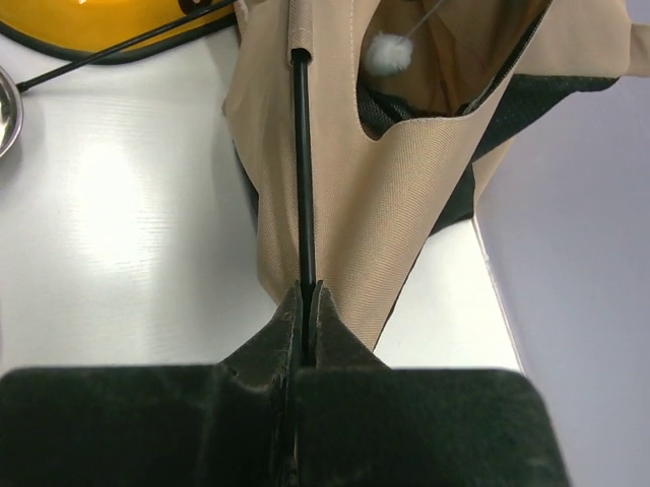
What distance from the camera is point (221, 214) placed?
411 millimetres

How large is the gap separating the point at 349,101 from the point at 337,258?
0.221 feet

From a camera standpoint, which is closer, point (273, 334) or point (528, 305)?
point (273, 334)

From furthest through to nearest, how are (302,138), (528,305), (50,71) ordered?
(528,305), (50,71), (302,138)

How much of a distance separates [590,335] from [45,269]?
0.593 m

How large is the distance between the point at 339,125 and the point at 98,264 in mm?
273

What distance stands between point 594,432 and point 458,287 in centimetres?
24.0

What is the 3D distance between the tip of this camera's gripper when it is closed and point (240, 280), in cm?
26.1

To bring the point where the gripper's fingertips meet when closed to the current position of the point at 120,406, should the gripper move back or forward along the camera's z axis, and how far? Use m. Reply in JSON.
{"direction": "back", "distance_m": 0.117}

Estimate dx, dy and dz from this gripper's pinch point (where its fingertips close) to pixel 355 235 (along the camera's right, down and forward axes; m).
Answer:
(0.017, -0.023, 0.007)

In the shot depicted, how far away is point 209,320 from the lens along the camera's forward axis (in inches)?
14.54

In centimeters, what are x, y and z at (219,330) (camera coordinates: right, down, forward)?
(-10.0, 7.9, 37.1)

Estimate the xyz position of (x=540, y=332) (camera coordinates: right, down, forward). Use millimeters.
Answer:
(295, 120, 548)

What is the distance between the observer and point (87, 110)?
38.0 cm

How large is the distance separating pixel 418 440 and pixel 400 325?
0.460 metres

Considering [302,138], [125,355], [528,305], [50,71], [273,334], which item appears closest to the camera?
[273,334]

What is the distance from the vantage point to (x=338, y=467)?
1.16 inches

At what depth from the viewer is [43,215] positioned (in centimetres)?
33.1

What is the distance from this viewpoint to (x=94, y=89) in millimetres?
390

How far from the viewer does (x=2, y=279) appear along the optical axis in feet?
0.992

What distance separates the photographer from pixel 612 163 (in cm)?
47.1

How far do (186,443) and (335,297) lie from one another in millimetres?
121

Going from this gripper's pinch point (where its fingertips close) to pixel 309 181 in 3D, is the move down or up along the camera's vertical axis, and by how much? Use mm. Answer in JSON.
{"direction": "up", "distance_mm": 44}

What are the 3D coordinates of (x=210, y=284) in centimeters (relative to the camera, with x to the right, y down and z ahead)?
(-11.2, 3.7, 38.1)

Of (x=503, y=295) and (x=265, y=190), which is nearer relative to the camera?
(x=265, y=190)

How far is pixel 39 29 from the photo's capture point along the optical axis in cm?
36.6

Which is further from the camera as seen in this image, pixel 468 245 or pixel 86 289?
pixel 468 245
